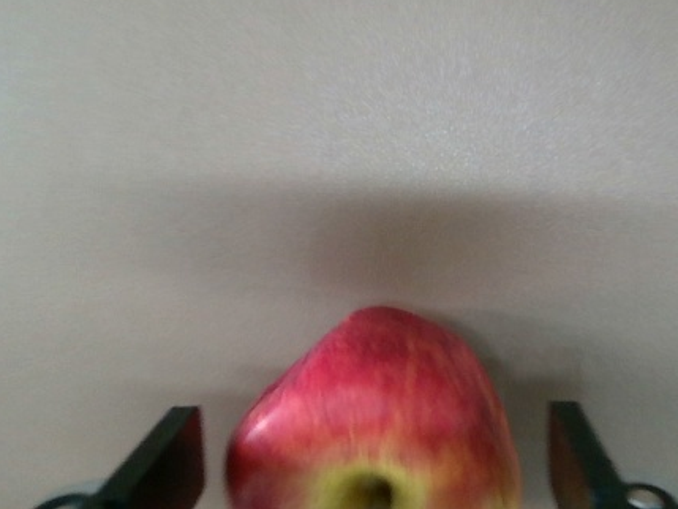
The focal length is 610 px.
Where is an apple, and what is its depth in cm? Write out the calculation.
Location: (375, 454)
Edges: (233, 433), (509, 433)
Size in the image = 509 - 233 = 276 px
Real size ~ 5.9 cm
Depth = focal length * real size / size in the image = 610 * 5.9 / 276 = 13.0 cm
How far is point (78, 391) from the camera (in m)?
0.19
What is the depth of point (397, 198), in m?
0.18
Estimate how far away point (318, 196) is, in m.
0.18
